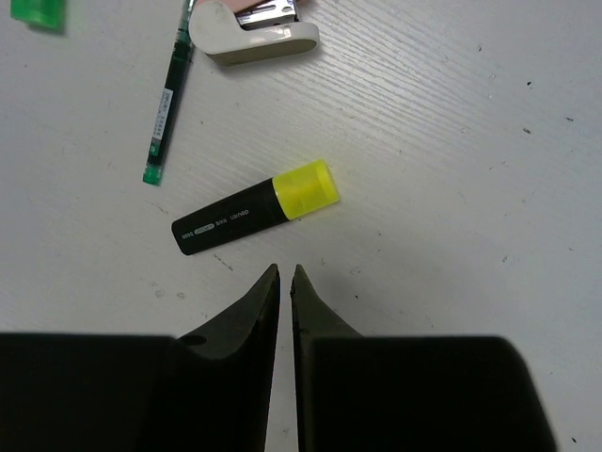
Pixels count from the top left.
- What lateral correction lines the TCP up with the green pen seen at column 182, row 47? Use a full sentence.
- The sideways correction needed to align the end effector with the green pen seen at column 182, row 47 is 6.3 centimetres to the left.
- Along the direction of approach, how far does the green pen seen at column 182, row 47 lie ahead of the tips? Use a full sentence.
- In the gripper's forward direction, the gap from the tips to the green pen seen at column 182, row 47 measures 13.5 centimetres.
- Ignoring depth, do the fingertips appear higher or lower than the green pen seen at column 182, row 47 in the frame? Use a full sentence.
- In the frame, the fingertips appear lower than the green pen seen at column 182, row 47.
